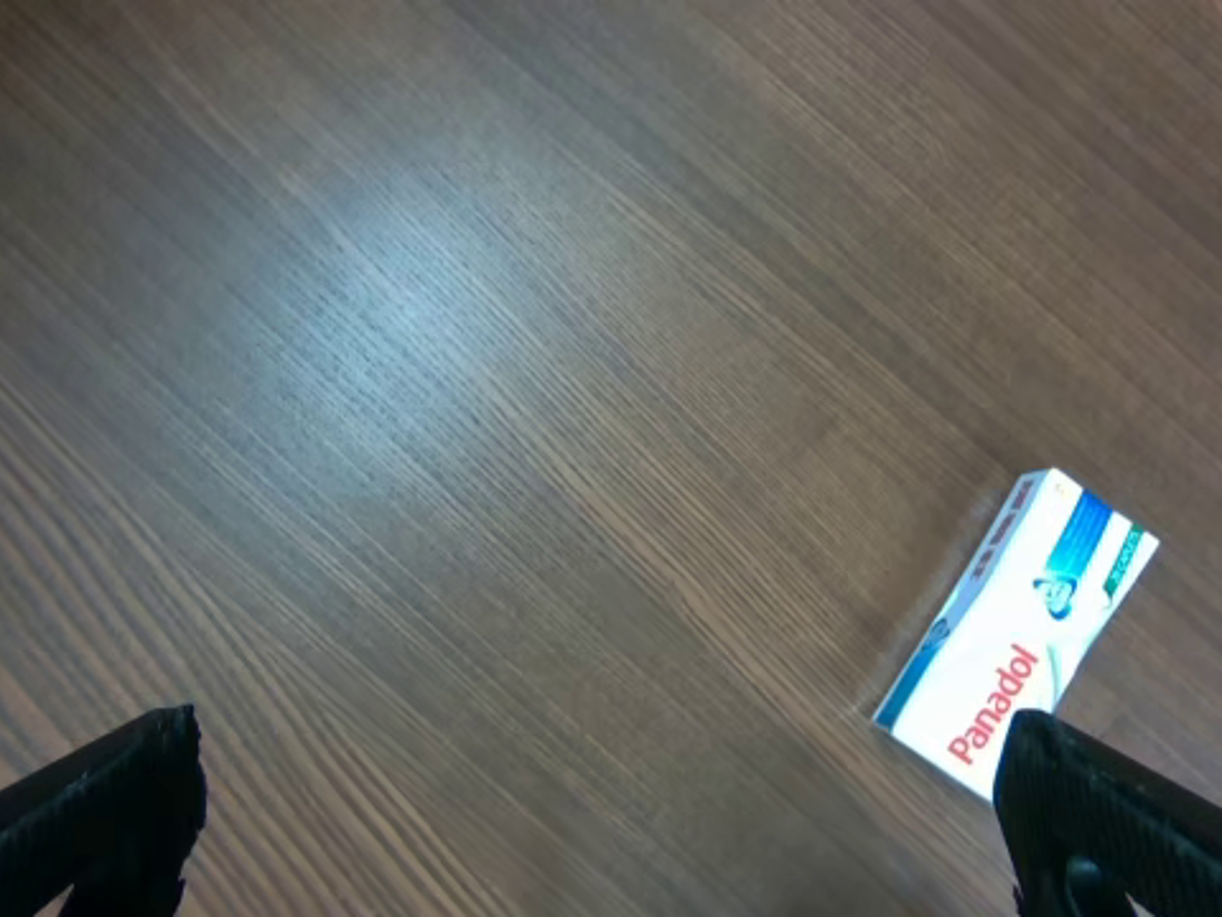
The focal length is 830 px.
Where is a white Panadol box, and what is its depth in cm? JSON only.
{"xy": [1057, 561], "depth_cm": 30.9}
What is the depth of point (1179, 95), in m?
0.38
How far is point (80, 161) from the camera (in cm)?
33.0
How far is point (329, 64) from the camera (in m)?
0.34
